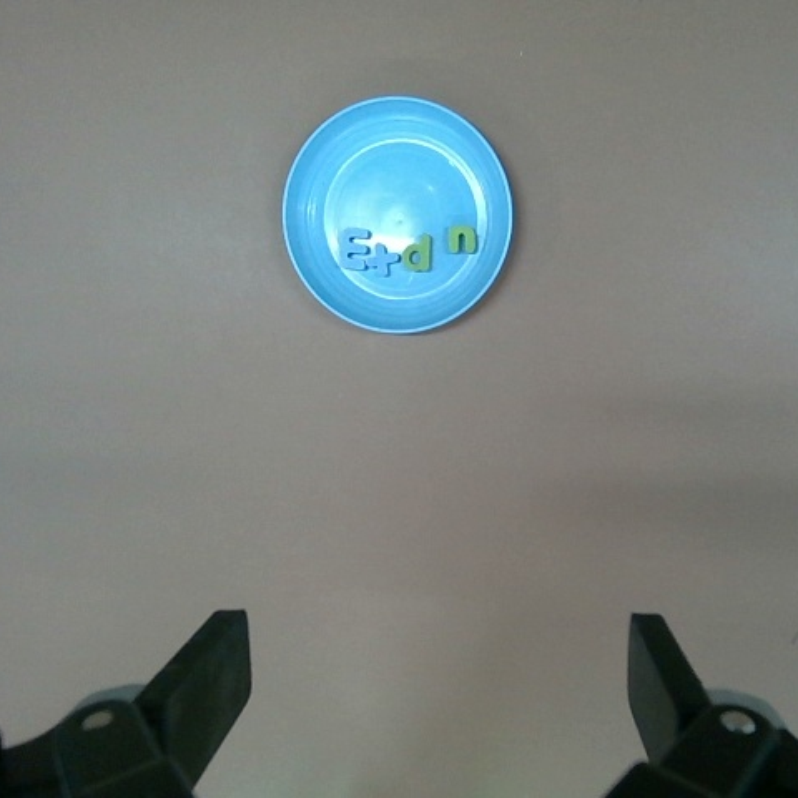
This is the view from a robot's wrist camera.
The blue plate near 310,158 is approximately 20.1 cm in width.
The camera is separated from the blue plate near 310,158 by 55.5 cm.
